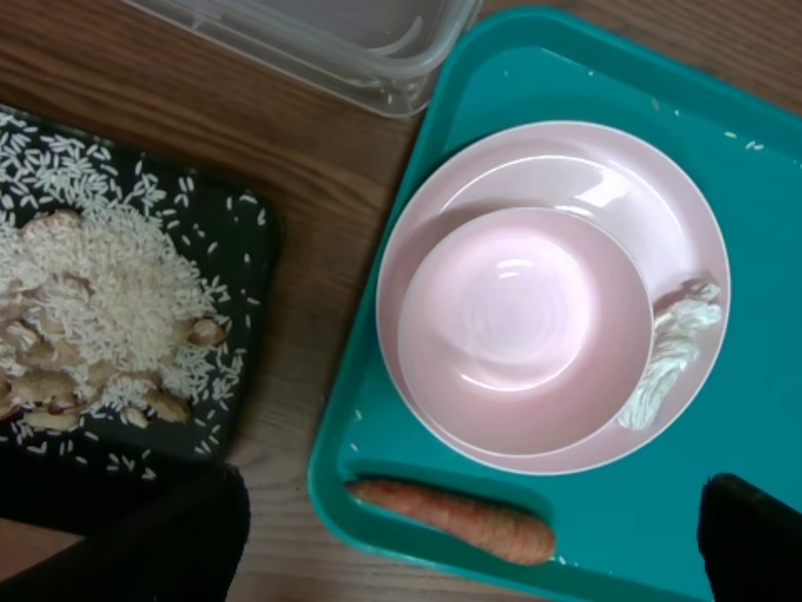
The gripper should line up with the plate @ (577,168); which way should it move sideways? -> Right.
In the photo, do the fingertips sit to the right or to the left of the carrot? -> Left.
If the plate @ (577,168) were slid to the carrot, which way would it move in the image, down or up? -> Down.
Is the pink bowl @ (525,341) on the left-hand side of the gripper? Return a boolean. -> False
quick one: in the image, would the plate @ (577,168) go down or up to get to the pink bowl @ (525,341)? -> Down.
